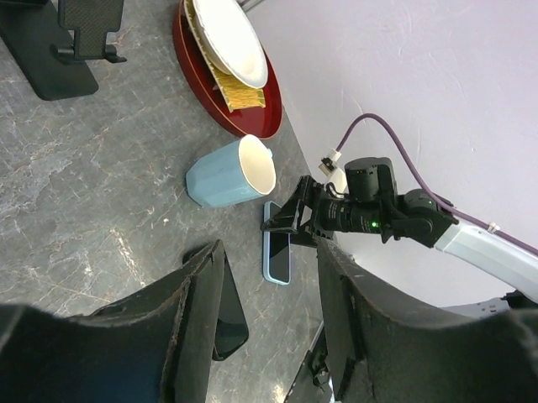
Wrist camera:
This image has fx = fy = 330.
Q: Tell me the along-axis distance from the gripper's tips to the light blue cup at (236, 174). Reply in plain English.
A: Roughly 20.6cm.
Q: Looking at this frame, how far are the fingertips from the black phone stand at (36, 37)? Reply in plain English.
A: roughly 36.1cm
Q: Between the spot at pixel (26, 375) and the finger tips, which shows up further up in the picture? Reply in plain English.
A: The finger tips are further up in the picture.
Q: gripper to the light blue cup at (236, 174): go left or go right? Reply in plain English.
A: Should be left.
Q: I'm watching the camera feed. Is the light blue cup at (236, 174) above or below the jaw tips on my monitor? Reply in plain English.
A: The light blue cup at (236, 174) appears above the jaw tips in the shot.
